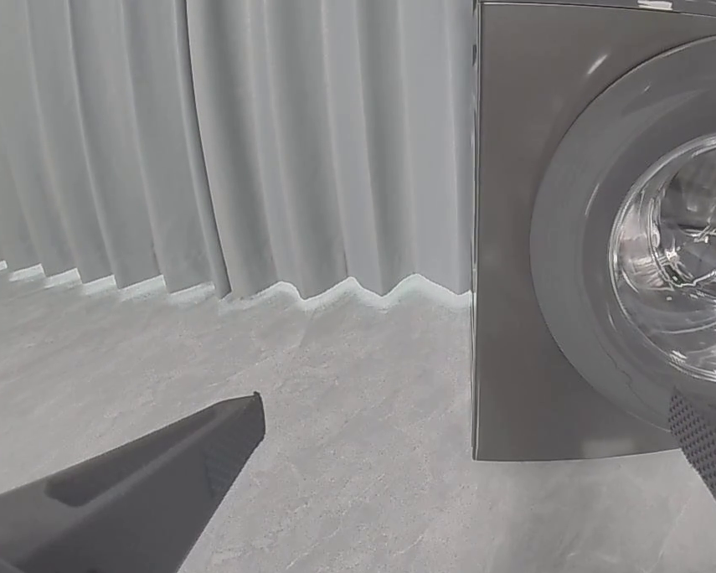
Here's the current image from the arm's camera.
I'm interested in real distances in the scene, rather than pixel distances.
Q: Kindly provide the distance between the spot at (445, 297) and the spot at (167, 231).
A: approx. 30.4 inches
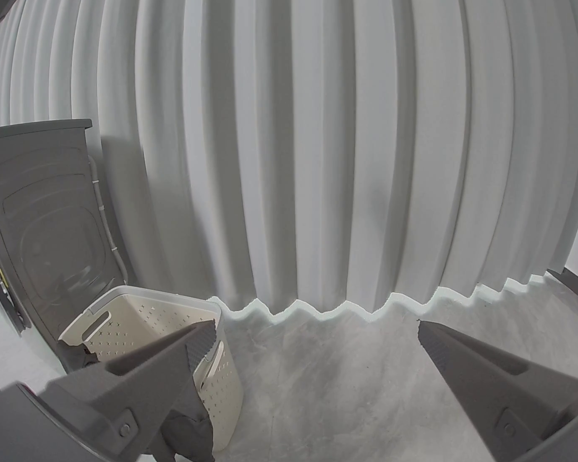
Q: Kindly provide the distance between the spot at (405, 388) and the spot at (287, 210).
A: approx. 27.3 inches
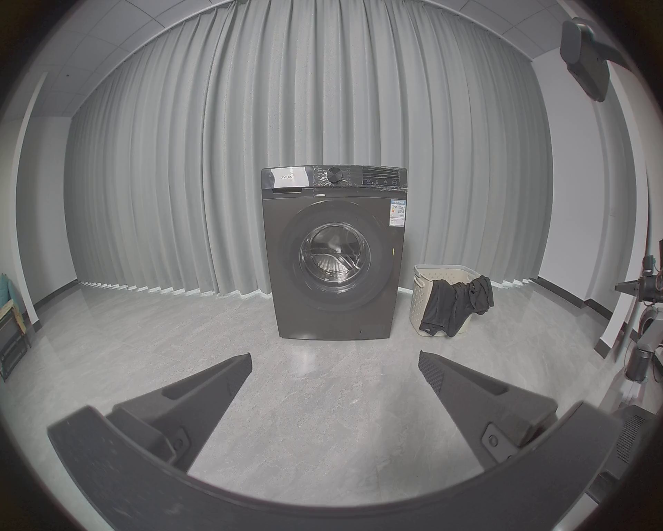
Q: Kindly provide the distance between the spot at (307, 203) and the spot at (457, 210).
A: approx. 48.5 inches
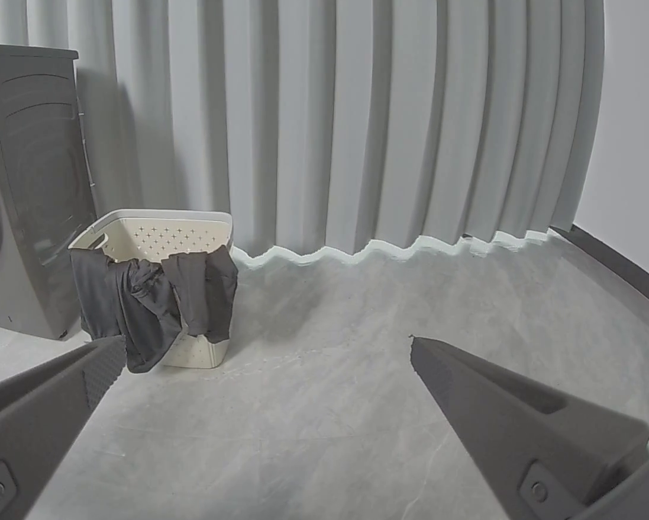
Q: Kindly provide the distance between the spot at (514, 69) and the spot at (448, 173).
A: approx. 19.8 inches
